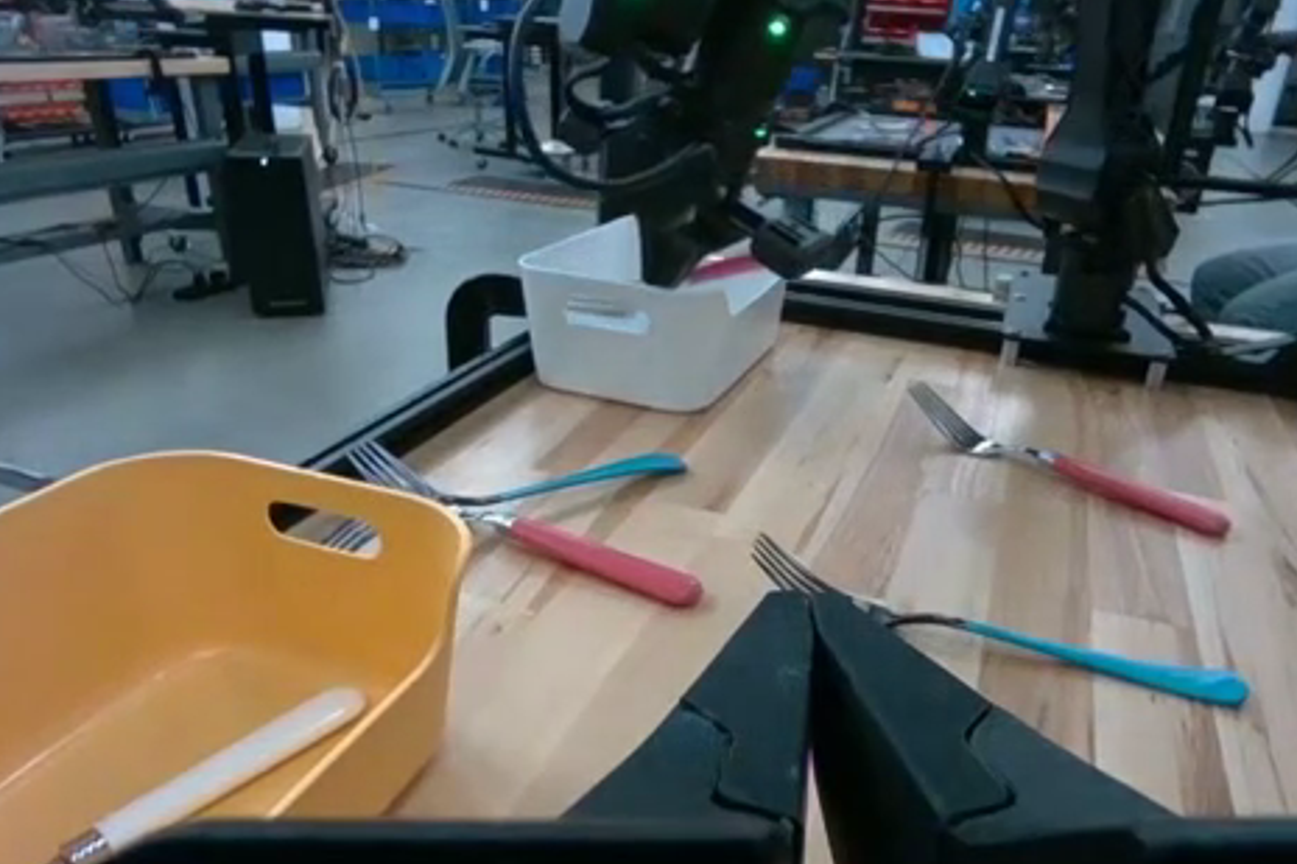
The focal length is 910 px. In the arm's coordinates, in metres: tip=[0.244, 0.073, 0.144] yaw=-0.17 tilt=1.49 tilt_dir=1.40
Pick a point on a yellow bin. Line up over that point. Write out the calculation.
Yellow bin: pixel (113, 624)
Spot straight below the gripper: below the image
Offset right in the image ≈ -0.217 m
Offset up in the image ≈ 0.165 m
Image right, in the arm's axes = (cos(yaw), sin(yaw)) = (cos(-0.17), sin(-0.17)) = (0.986, -0.169)
Image up, in the arm's axes = (-sin(yaw), cos(yaw)) = (0.169, 0.986)
Move = offset right × image right + offset up × image up = -0.217 × (0.986, -0.169) + 0.165 × (0.169, 0.986) = (-0.186, 0.199) m
Target = tip + move = (0.244, 0.073) + (-0.186, 0.199) = (0.058, 0.272) m
Distance to move = √((-0.186)² + 0.199²) = 0.272 m
Lined up before the move (within 0.02 m)? 0.272 ≥ 0.02, so no
